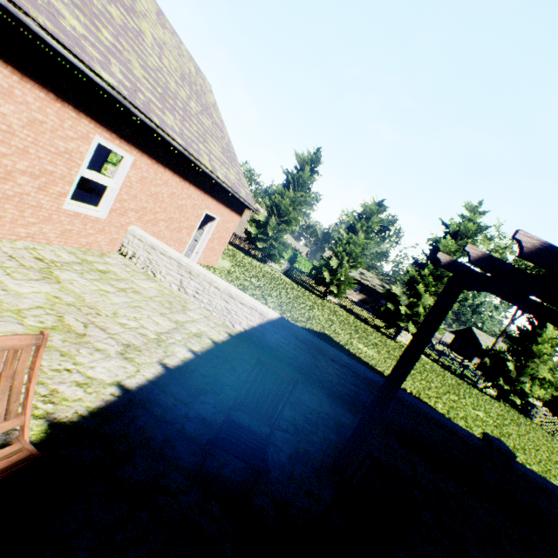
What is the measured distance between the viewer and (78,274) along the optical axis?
17.0 feet

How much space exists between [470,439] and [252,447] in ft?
18.0

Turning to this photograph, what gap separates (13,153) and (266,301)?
8.74 meters

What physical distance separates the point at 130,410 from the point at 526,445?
16312 millimetres

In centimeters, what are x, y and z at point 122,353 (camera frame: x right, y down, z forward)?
(-210, 100, 375)

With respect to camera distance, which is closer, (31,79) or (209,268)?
(31,79)

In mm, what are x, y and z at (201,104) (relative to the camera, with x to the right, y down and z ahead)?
(-3038, -6882, 10984)

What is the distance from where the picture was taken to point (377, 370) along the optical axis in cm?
1084

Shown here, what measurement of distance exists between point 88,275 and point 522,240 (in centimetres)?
633

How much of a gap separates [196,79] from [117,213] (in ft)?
27.4

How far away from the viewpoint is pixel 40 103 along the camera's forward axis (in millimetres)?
4434

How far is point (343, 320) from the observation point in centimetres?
1925

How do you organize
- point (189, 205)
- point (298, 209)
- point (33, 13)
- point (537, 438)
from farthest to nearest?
point (298, 209)
point (537, 438)
point (189, 205)
point (33, 13)

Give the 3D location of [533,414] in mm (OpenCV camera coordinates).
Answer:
(21692, 11571, 23812)

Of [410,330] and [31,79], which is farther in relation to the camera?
[410,330]

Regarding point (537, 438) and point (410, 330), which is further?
point (410, 330)

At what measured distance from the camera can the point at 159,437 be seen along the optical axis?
284 centimetres

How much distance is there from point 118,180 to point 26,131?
199 cm

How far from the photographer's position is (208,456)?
115 inches

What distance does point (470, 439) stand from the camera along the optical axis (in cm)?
572

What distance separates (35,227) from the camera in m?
5.34

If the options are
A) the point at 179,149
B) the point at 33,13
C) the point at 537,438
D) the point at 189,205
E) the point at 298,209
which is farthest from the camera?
the point at 298,209

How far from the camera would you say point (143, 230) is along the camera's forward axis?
26.1 ft
